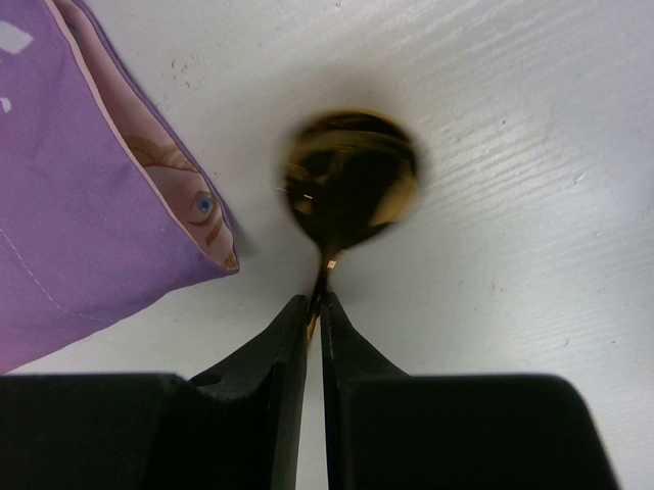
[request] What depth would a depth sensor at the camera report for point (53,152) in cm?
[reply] Approximately 10.3 centimeters.
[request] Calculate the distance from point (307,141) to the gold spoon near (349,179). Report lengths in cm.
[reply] 1.6 centimeters
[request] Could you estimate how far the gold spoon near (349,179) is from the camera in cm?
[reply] Roughly 11.8 centimeters.
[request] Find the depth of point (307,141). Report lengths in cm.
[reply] Roughly 11.4 centimeters.
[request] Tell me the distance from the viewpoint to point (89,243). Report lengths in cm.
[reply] It's roughly 11.2 centimeters from the lens.
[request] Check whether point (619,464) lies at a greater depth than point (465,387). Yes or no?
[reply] Yes.
